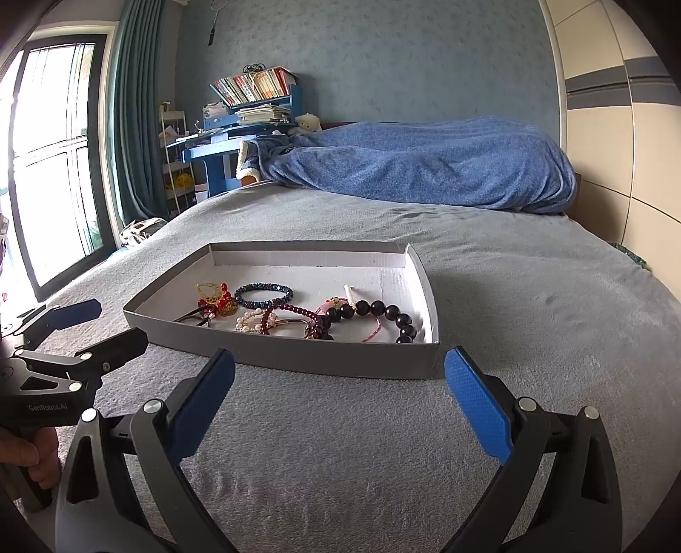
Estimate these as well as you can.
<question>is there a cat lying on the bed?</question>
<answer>no, there isn't one</answer>
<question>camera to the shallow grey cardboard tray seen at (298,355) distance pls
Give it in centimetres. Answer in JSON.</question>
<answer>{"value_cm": 17.8}</answer>
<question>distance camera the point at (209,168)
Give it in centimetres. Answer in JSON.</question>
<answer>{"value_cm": 168.9}</answer>
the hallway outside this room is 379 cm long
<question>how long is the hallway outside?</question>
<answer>379 cm</answer>
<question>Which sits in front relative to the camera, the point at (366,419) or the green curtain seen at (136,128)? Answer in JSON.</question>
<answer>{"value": "point at (366,419)"}</answer>
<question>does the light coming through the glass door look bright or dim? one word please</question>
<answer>bright</answer>
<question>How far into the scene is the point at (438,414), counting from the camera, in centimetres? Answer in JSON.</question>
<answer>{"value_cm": 14.7}</answer>
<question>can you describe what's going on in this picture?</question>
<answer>a shallow box holding several beaded bracelets sits on a grey bed cover, with dark gripper jaws with blue pads in front of it. another gripper is held by a hand at the left. behind the box there's a rumpled blue blanket, a blue desk stacked with books and a bright glass door.</answer>
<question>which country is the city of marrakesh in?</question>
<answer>marrakesh is in morocco.</answer>
